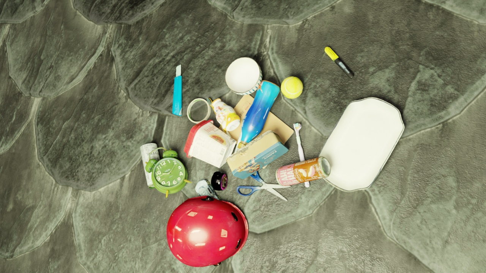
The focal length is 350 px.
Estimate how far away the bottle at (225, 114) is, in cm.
109.4
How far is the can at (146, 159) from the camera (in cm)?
117.8
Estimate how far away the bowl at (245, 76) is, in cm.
109.4
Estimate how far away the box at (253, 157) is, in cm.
101.4
